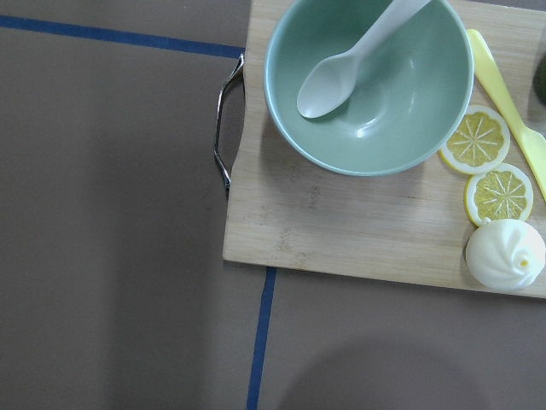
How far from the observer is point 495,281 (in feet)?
1.04

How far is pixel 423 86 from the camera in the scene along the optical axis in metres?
0.30

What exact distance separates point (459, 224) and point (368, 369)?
0.15 m

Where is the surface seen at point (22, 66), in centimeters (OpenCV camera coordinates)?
(-21.8, -11.9, 34.0)

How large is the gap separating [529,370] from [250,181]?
29.9 cm

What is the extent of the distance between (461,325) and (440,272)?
0.05 metres

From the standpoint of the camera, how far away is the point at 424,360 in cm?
34.9

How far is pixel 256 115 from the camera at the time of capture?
332 millimetres

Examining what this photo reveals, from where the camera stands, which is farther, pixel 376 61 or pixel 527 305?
pixel 527 305

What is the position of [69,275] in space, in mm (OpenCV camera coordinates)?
(-180, 63, 346)

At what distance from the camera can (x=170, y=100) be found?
0.34m

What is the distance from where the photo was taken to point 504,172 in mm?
338

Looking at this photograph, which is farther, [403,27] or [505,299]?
[505,299]

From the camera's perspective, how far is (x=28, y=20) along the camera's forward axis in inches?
13.29

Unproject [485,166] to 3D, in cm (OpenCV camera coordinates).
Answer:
(18.1, -3.1, 33.6)

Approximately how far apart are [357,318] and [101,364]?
0.23 m

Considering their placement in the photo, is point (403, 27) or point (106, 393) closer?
point (403, 27)

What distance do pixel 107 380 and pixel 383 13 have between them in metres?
0.37

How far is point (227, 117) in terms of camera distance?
342 mm

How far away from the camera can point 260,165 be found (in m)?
0.34

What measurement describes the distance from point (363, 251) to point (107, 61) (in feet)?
0.90
